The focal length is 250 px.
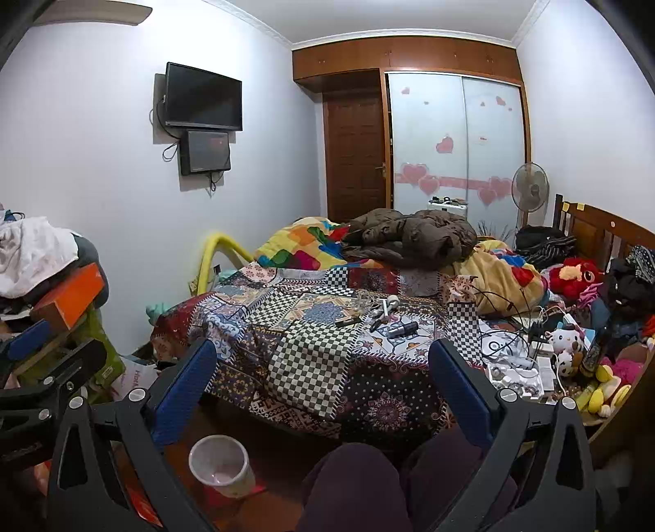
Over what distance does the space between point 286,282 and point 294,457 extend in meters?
0.737

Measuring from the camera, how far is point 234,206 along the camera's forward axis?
72.34 inches

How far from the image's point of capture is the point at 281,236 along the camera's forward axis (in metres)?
1.289

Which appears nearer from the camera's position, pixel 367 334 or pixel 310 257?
pixel 367 334

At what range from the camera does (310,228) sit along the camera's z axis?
1.339 meters

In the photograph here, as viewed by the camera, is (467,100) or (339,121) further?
(339,121)

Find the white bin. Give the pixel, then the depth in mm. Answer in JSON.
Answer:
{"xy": [218, 465], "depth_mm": 625}

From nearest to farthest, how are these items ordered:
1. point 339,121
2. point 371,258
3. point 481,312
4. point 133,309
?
point 481,312 → point 371,258 → point 133,309 → point 339,121

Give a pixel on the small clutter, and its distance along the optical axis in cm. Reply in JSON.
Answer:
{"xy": [403, 330], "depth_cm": 62.6}

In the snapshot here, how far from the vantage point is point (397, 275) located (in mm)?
922

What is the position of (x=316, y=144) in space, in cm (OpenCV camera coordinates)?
(-3.5, -167.0, 306.9)

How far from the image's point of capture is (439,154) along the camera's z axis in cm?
209.1

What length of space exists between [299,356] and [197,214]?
130.3 cm

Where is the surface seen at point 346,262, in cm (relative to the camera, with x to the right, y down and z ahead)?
(12.3, -3.6, 113.9)

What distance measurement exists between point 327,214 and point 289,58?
7.044 feet

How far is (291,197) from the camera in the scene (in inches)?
104.33

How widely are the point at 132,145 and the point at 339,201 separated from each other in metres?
2.685

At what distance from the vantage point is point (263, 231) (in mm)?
2233

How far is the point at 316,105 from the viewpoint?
286.4 centimetres
